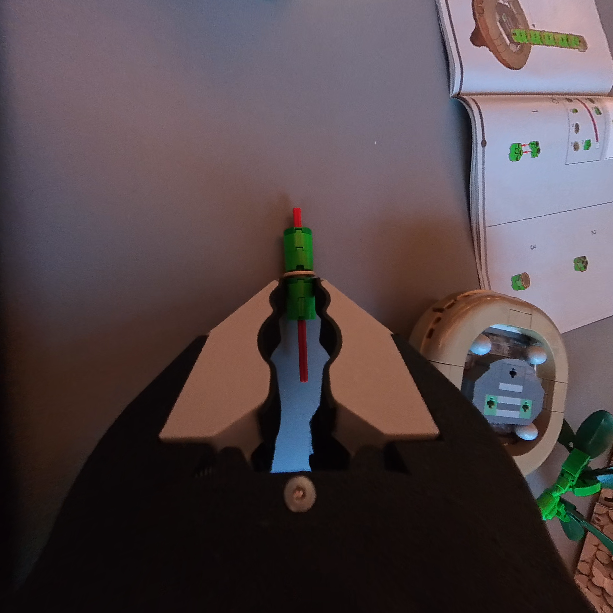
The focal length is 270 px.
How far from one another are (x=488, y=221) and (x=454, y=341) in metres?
0.123

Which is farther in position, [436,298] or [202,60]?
[436,298]

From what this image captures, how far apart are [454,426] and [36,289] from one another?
171mm

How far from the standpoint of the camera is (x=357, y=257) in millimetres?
171

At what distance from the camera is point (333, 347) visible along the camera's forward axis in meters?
0.103

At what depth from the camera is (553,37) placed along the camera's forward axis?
0.218m

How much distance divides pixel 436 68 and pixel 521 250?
14.6 cm

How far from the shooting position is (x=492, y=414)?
0.134 metres

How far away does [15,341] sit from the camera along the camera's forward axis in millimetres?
119

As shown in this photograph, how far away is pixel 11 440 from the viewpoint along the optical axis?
0.119 m

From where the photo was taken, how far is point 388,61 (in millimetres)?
177

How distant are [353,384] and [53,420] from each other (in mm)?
141

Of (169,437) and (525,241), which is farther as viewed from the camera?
(525,241)

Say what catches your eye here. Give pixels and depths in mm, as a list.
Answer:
- red axle [302, 349]: 146 mm
- green stalk segment [297, 252]: 143 mm

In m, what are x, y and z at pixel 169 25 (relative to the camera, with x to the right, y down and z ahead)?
(-0.070, -0.143, 0.137)

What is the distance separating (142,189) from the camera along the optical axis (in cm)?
13.4

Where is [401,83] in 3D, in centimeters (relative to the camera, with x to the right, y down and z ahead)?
(6.4, -14.8, 18.0)

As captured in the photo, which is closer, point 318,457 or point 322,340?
point 322,340
